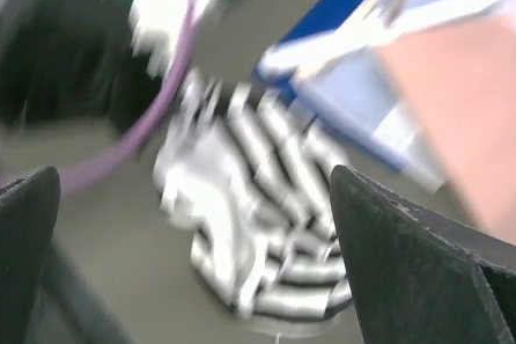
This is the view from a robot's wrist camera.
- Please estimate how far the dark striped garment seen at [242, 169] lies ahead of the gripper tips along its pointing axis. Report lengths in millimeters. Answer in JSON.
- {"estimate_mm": 206}
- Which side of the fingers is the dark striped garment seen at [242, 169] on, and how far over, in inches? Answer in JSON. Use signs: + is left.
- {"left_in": -1.9}
